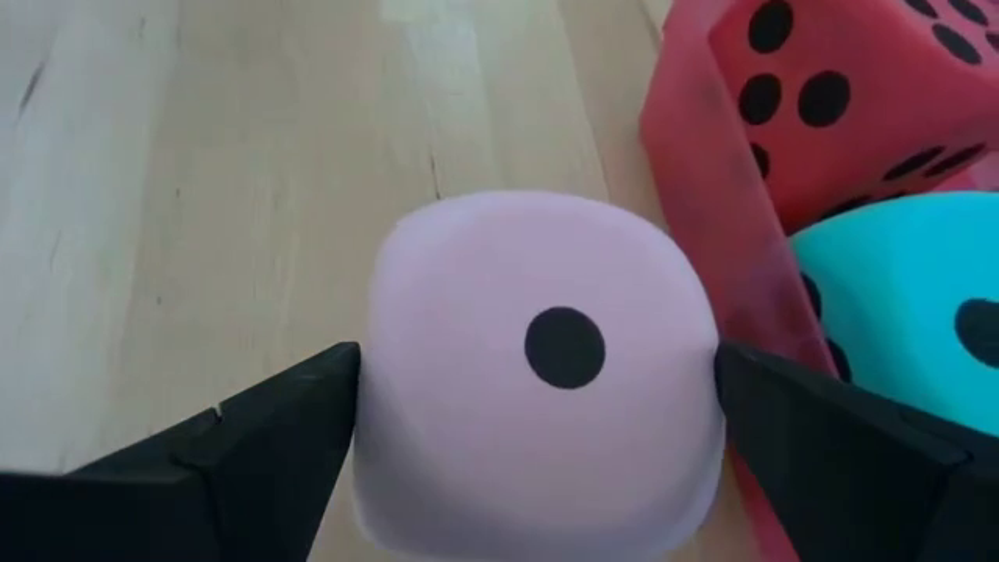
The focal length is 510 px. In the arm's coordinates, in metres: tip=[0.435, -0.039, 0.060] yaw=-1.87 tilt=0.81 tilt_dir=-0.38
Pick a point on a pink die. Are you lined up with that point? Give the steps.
Pink die: pixel (539, 444)
Going straight down, the gripper lands at: (546, 363)
Offset right in the image ≈ -0.003 m
Offset up in the image ≈ -0.018 m
Image right, in the arm's axes = (cos(yaw), sin(yaw)) = (cos(-1.87), sin(-1.87)) = (-0.295, -0.956)
Image up, in the arm's axes = (-sin(yaw), cos(yaw)) = (0.956, -0.295)
Move = offset right × image right + offset up × image up = -0.003 × (-0.295, -0.956) + (-0.018) × (0.956, -0.295) = (-0.016, 0.008) m
Target = tip + move = (0.435, -0.039) + (-0.016, 0.008) = (0.419, -0.031) m
Length of the move = √((-0.016)² + 0.008²) = 0.018 m
Lined up (within 0.02 m)? 0.018 < 0.02, so yes
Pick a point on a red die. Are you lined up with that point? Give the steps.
Red die: pixel (862, 78)
Going straight down, the gripper lands at: (546, 363)
Offset right in the image ≈ 0.099 m
Offset up in the image ≈ 0.091 m
Image right, in the arm's axes = (cos(yaw), sin(yaw)) = (cos(-1.87), sin(-1.87)) = (-0.295, -0.956)
Image up, in the arm's axes = (-sin(yaw), cos(yaw)) = (0.956, -0.295)
Move = offset right × image right + offset up × image up = 0.099 × (-0.295, -0.956) + 0.091 × (0.956, -0.295) = (0.058, -0.121) m
Target = tip + move = (0.435, -0.039) + (0.058, -0.121) = (0.493, -0.160) m
Length of the move = √(0.058² + (-0.121)²) = 0.134 m
Lined up (within 0.02 m)? 0.134 ≥ 0.02, so no
